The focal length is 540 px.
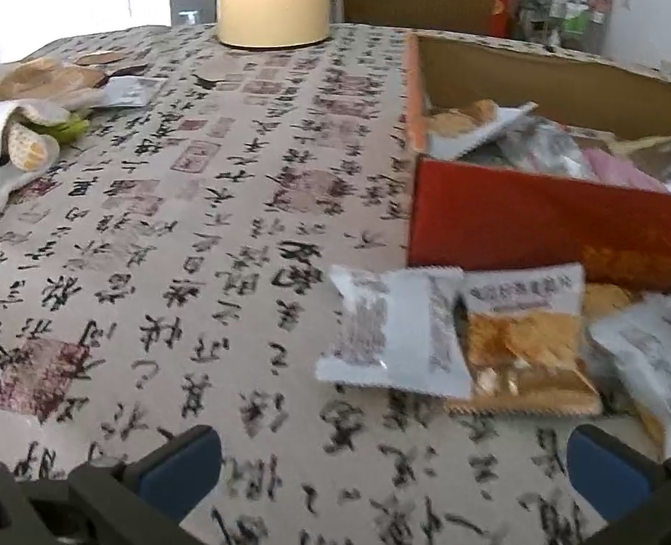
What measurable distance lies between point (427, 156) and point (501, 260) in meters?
0.066

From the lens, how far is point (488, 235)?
25.2 centimetres

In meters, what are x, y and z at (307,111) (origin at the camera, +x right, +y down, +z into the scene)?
(-0.025, -0.135, 0.443)

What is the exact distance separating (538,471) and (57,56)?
0.755 meters

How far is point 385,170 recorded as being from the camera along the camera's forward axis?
36.9cm

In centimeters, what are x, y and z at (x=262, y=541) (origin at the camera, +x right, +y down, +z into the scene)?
(-2.7, 9.2, 17.0)

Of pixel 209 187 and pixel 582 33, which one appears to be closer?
pixel 209 187

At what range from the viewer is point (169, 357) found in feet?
0.774

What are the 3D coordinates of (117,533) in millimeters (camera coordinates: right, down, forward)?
(-34, 38, 70)

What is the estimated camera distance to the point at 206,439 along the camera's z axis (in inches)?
4.82

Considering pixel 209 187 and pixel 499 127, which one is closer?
pixel 499 127

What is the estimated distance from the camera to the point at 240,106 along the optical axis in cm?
45.7

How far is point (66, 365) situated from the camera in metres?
0.229

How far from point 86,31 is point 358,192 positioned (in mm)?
2942

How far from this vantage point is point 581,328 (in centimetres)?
21.5

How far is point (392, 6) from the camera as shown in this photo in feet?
3.772

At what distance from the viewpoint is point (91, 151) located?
1.294 ft

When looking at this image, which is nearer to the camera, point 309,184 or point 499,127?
point 499,127

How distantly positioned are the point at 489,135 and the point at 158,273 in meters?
0.193

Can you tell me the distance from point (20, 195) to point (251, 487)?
11.41 inches

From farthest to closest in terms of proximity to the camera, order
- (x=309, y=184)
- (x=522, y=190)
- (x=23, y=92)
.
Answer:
(x=23, y=92), (x=309, y=184), (x=522, y=190)

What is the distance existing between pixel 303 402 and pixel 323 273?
8.3cm

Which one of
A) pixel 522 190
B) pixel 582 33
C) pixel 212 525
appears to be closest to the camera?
pixel 212 525
